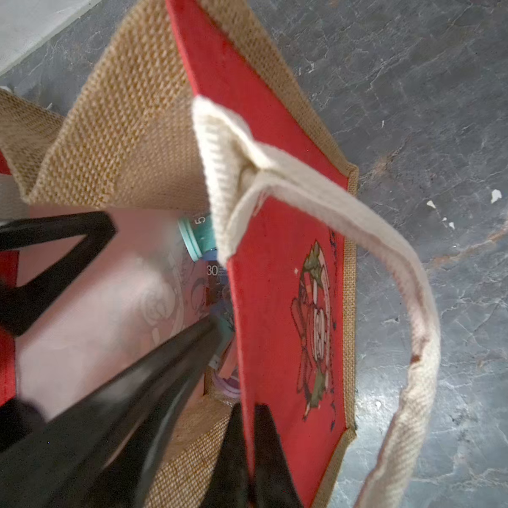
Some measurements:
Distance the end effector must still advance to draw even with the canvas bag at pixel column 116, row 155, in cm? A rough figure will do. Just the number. 4
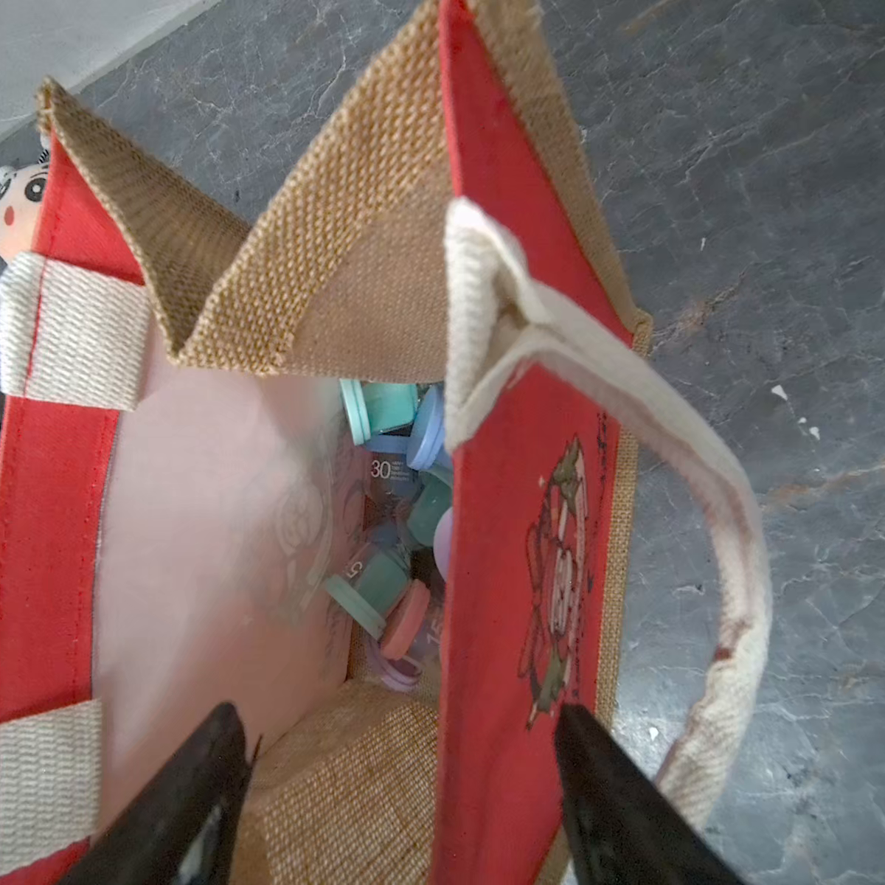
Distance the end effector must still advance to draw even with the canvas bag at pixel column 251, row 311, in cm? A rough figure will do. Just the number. 5
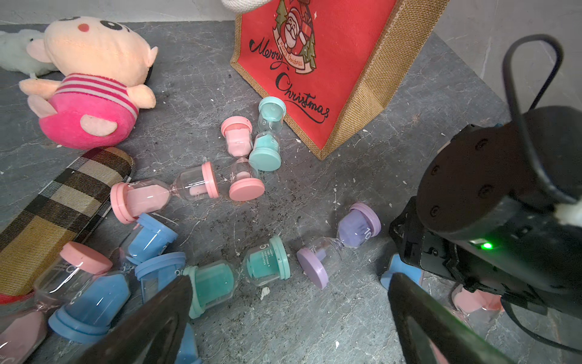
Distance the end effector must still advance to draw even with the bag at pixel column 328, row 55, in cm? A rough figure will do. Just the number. 22
